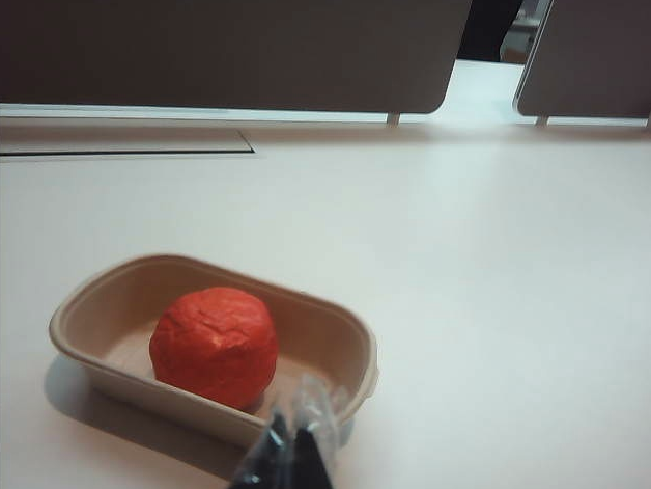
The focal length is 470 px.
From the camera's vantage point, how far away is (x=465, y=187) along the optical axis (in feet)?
2.157

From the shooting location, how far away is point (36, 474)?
24.8 cm

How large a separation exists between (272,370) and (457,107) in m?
0.910

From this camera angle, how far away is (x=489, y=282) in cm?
46.1

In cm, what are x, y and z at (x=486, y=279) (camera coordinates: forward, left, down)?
(46.4, -16.0, 3.5)

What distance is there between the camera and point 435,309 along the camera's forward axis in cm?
41.1

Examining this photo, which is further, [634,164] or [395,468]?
[634,164]

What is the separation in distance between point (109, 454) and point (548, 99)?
1086 millimetres

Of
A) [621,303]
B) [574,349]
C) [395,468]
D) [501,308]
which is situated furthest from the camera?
[621,303]

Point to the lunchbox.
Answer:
[72, 337]

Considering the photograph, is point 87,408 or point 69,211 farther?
point 69,211

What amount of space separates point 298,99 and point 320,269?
0.437m

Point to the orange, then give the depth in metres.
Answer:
(214, 346), 0.252 metres

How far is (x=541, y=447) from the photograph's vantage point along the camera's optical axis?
303mm

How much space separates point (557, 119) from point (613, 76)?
0.173 m

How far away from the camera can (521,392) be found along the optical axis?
341 millimetres

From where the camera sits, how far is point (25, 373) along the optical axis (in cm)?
30.2

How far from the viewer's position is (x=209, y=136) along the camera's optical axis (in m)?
0.691

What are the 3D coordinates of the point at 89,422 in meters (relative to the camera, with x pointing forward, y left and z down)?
(0.278, 0.137, 0.103)
